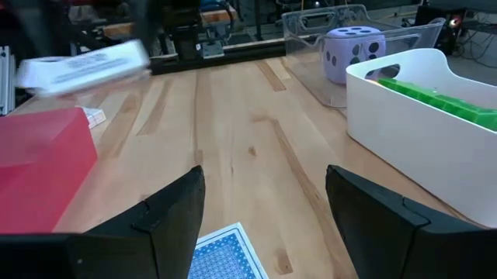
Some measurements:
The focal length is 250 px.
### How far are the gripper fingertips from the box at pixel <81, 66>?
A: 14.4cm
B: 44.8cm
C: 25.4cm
A: 14.4cm

